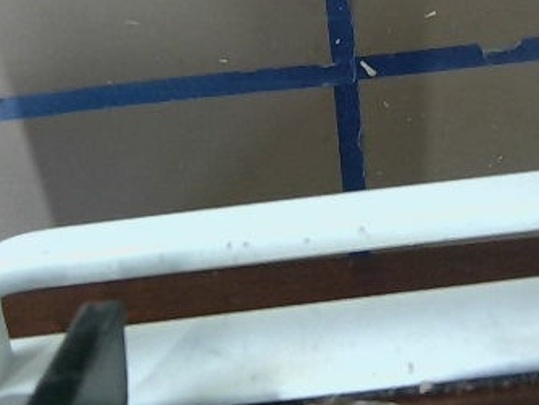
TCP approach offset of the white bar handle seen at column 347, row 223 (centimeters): 0.5
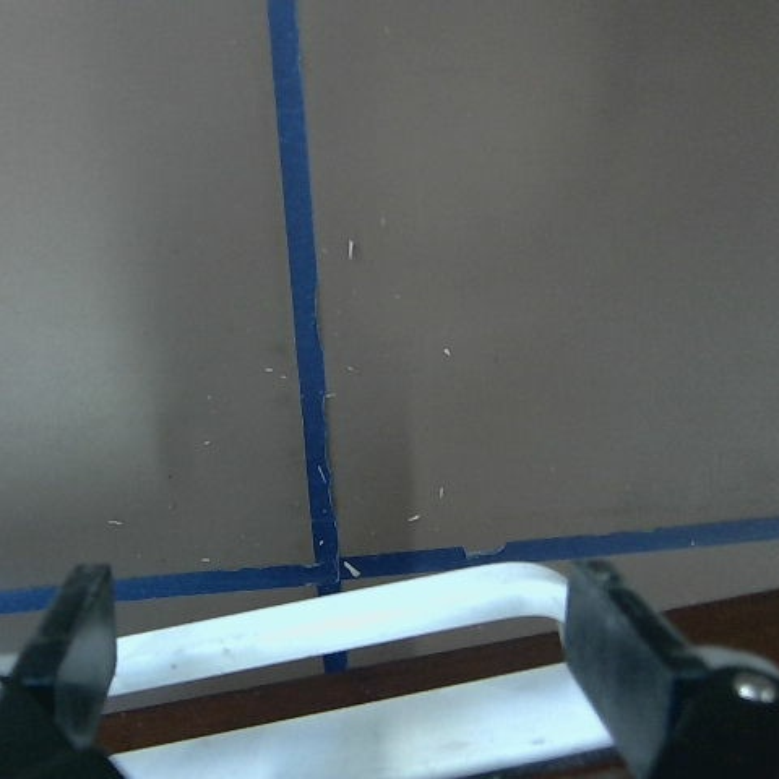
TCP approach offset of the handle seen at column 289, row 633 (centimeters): 1.0
